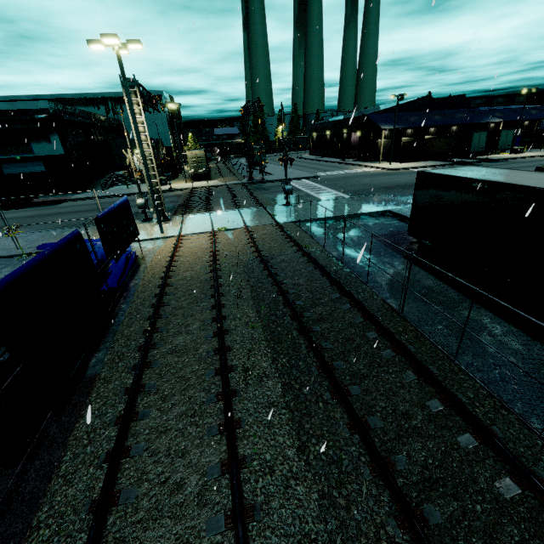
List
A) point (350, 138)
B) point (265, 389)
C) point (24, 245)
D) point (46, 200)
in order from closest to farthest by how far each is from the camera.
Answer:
point (265, 389)
point (24, 245)
point (46, 200)
point (350, 138)

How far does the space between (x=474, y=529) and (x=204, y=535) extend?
388cm

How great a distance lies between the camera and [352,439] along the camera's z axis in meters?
5.10

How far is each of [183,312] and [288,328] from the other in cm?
371

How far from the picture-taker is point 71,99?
5600cm

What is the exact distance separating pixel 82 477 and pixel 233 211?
19.4 metres

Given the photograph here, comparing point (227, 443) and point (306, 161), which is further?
point (306, 161)

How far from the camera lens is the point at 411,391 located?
5.95 metres

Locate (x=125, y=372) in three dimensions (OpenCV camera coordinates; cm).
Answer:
(-375, 257, 695)

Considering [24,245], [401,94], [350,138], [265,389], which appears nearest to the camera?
[265,389]

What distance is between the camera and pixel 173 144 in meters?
71.0

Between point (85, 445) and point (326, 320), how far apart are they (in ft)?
21.2

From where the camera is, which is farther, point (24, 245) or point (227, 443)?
point (24, 245)

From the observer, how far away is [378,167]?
143 ft

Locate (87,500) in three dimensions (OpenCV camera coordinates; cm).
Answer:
(-303, 374, 445)

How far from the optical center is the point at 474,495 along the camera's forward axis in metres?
4.23

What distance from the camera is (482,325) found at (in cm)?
846

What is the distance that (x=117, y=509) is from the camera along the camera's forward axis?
4320mm

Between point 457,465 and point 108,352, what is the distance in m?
8.57

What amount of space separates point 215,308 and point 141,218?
57.8 feet

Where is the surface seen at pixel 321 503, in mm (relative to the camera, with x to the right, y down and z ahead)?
(793, 3696, 4340)

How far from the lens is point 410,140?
53.6 m

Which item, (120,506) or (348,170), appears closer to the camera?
(120,506)
